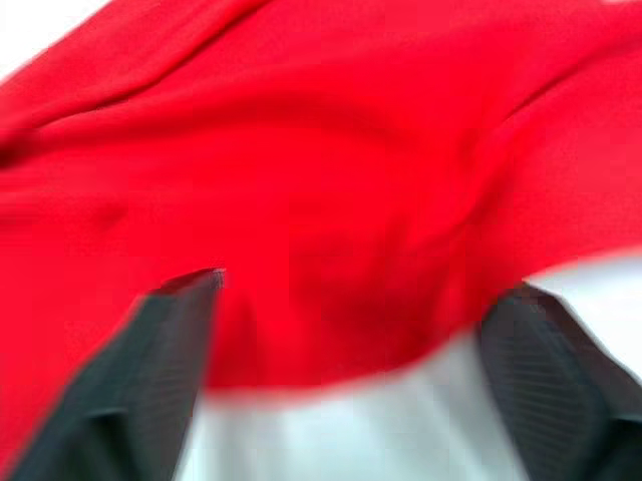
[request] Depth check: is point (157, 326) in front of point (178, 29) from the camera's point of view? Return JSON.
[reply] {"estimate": true}
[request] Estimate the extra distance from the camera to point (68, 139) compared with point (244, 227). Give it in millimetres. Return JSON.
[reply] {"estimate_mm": 47}
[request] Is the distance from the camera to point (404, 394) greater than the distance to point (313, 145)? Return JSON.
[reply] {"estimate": false}
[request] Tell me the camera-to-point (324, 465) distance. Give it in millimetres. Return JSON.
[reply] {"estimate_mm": 96}
